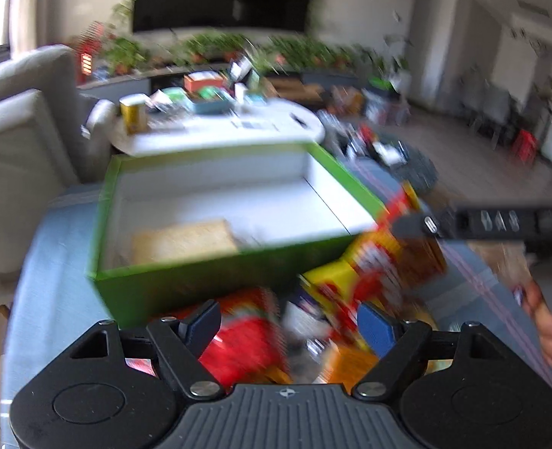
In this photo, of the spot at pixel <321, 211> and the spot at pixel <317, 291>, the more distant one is the spot at pixel <321, 211>.
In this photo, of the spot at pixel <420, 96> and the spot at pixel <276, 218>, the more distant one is the spot at pixel <420, 96>.
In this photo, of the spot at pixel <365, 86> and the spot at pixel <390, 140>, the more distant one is the spot at pixel <365, 86>.
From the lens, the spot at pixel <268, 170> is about 404 mm away.
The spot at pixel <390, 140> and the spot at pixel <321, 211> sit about 997 mm from each other.
